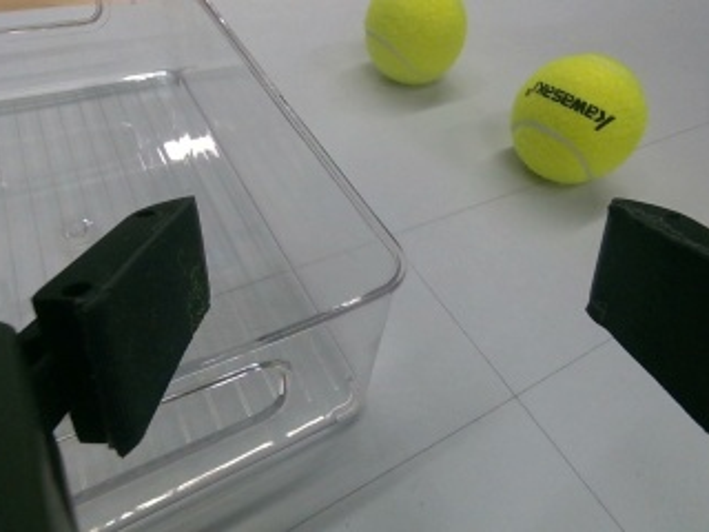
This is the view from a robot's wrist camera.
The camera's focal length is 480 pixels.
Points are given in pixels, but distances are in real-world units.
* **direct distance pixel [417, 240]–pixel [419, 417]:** 3 in
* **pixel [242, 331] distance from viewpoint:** 7 in
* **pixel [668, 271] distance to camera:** 3 in
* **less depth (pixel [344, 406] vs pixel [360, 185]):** pixel [344, 406]
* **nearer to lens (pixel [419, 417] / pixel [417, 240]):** pixel [419, 417]
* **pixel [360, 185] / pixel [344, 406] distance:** 5 in
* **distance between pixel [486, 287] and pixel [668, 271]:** 5 in
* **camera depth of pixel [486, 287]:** 8 in
